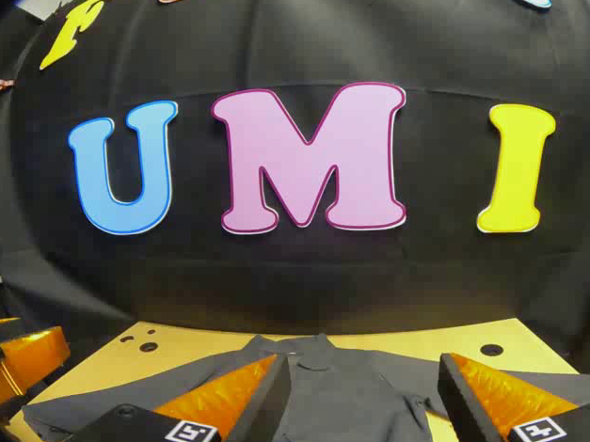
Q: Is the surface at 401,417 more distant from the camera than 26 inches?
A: No.
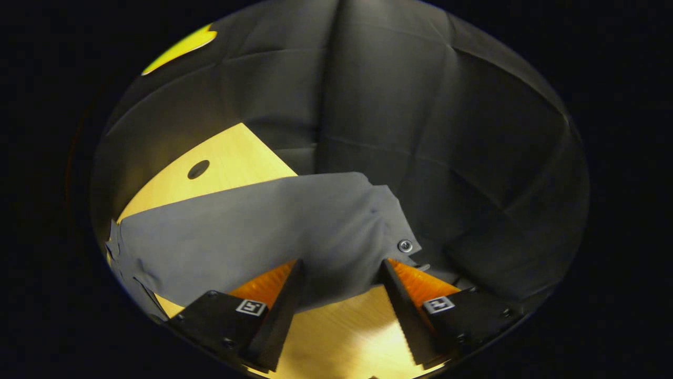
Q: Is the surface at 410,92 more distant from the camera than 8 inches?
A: Yes.
